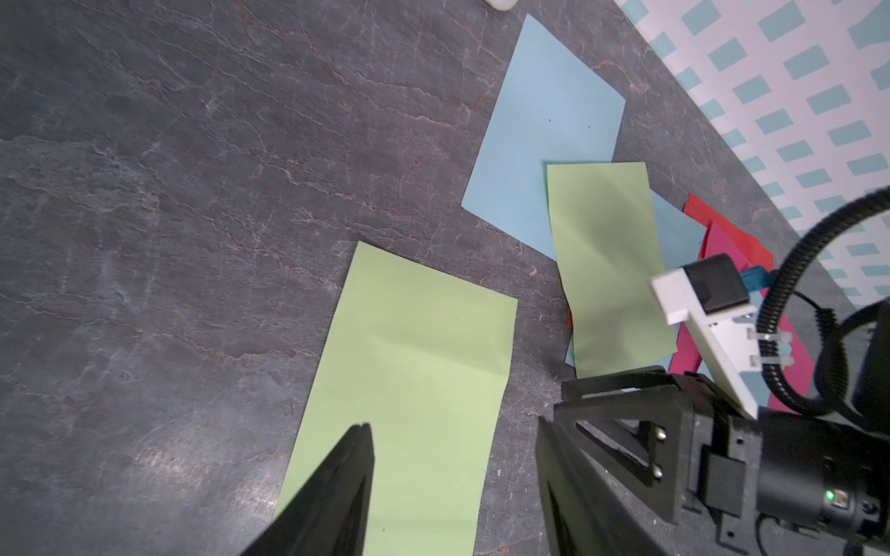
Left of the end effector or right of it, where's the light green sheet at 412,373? left
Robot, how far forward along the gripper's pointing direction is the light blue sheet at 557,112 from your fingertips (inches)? 11
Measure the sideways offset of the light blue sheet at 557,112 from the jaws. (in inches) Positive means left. -4
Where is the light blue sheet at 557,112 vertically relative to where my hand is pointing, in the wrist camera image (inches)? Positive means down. -3
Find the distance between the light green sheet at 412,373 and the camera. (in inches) 9
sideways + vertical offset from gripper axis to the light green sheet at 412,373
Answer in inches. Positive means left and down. 1, 3
